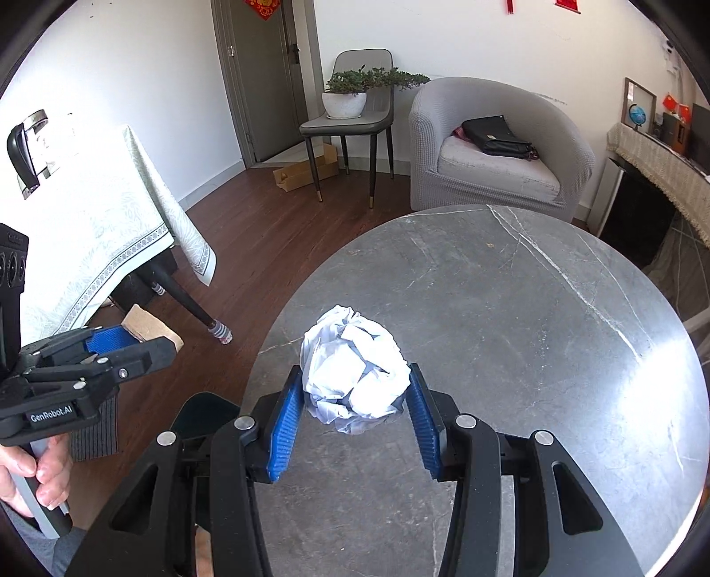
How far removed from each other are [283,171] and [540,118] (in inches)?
59.97

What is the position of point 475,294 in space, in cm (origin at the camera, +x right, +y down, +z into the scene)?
(9.8, -0.4, 20.7)

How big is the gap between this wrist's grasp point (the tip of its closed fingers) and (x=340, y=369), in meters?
0.036

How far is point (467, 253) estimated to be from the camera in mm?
241

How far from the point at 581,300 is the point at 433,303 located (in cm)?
15.3

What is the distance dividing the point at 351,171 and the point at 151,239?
4.899 feet

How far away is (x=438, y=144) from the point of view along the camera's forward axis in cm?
81.8

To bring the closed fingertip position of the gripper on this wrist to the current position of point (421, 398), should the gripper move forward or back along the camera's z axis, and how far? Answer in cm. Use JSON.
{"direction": "back", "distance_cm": 4.1}

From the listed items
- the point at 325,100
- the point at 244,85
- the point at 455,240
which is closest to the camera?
the point at 455,240

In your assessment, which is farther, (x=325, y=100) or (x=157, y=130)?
(x=157, y=130)

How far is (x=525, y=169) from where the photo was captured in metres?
0.774

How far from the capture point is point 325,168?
1564 mm

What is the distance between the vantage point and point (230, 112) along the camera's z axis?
64.07 inches

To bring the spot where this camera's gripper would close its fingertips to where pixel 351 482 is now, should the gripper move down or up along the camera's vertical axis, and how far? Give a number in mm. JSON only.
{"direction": "down", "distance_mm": 64}

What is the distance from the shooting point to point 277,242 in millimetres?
1189

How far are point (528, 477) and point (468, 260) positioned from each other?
210 mm

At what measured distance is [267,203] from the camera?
1479 millimetres

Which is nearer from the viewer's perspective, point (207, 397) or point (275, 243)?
point (207, 397)

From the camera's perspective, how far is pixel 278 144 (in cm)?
216.4

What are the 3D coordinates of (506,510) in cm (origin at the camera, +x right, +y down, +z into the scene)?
(8.5, 11.8, 10.0)

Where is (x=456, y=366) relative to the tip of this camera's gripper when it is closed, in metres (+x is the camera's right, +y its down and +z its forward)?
(0.066, 0.008, 0.038)

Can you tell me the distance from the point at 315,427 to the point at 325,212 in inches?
50.60

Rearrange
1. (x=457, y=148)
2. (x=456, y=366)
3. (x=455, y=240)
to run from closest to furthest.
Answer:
(x=456, y=366) < (x=455, y=240) < (x=457, y=148)

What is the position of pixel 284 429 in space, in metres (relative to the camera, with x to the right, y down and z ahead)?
(-0.023, 0.042, 0.079)

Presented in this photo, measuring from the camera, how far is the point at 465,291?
0.210 meters

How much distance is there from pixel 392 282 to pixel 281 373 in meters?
0.114
